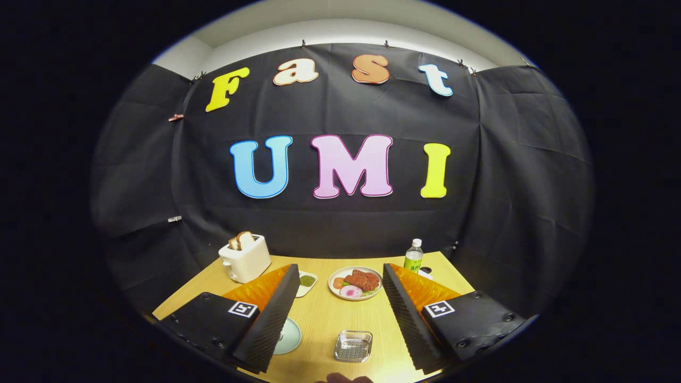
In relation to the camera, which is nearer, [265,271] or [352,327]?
[352,327]

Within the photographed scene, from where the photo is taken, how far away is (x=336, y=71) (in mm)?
644

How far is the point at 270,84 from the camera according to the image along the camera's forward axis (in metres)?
0.645

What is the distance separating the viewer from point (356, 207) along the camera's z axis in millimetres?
779

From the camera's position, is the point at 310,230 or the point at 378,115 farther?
the point at 310,230

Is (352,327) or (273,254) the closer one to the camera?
(352,327)

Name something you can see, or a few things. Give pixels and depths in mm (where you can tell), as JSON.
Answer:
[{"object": "pale green round plate", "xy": [289, 336]}, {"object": "light wooden table", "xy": [319, 319], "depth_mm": 402}, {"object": "green label", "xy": [414, 256], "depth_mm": 494}, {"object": "small square wire cutlery holder", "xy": [353, 346]}]

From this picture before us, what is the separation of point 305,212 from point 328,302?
0.459 metres

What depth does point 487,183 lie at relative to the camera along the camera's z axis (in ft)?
2.287

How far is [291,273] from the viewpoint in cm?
12.3

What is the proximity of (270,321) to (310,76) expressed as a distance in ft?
3.175

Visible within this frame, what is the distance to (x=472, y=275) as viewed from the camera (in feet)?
2.315

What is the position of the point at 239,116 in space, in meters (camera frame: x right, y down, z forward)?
(-0.539, -0.479, 0.678)

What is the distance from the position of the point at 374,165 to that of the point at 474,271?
88.8cm

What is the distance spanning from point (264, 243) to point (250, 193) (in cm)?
28.2

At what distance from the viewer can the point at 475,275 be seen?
68.7 centimetres

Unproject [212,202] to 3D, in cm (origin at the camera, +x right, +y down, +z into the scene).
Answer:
(-74.8, 2.9, 77.3)

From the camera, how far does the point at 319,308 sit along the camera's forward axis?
45.7cm
